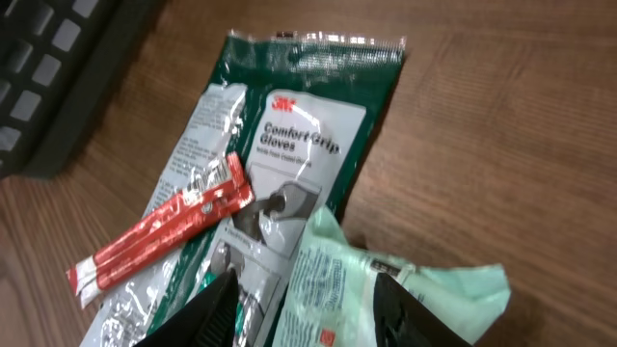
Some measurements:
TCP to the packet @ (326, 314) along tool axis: 1.3cm
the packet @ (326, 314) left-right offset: right 0.8cm
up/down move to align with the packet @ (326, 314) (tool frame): down 2.7cm
